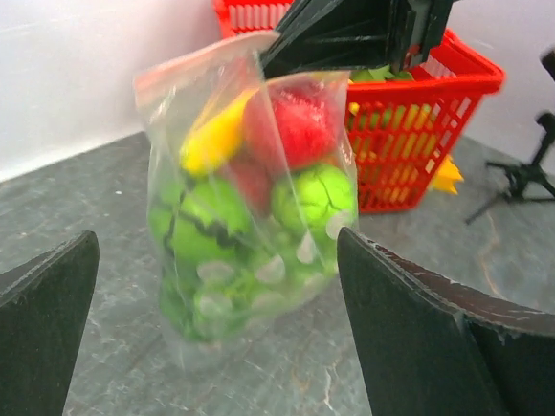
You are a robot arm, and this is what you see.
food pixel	column 211, row 220
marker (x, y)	No marker in this image
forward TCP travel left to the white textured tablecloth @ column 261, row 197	Not in the image
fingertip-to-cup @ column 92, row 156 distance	No cup in this image
